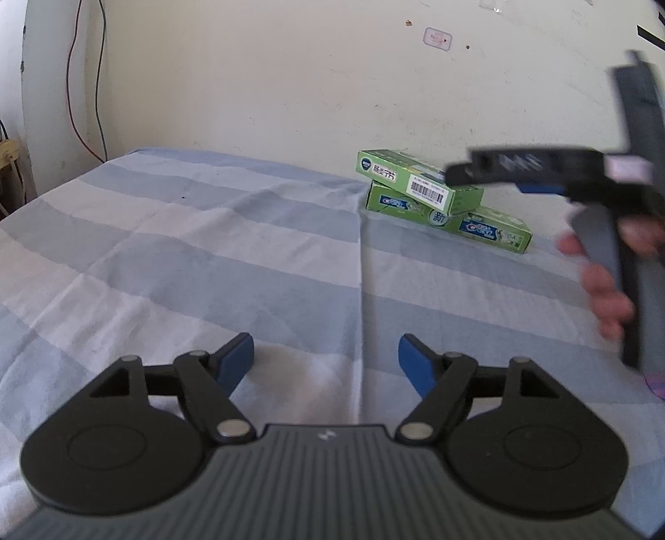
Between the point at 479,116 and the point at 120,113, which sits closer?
the point at 479,116

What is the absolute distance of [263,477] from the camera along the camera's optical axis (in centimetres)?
4.8

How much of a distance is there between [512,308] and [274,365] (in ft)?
0.643

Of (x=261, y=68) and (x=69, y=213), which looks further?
(x=261, y=68)

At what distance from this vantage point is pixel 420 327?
0.193 m

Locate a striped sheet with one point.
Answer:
[208, 258]

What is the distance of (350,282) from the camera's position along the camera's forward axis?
21.9 cm

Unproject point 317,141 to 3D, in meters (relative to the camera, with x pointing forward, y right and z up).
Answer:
(0.389, -0.009, 0.168)

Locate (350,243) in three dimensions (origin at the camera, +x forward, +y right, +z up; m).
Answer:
(0.260, 0.021, 0.021)

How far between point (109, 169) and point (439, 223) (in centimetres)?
41.6

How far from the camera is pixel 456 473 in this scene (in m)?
0.047

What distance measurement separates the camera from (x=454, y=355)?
0.100 m

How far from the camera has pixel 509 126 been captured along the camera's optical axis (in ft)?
1.063

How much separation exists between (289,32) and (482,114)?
0.267m

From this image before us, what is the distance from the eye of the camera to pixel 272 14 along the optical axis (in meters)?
0.295

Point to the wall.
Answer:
(291,83)

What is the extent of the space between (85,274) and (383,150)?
12.87 inches

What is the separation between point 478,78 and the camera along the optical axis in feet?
0.984

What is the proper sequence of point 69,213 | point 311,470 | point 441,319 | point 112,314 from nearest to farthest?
point 311,470 < point 112,314 < point 441,319 < point 69,213
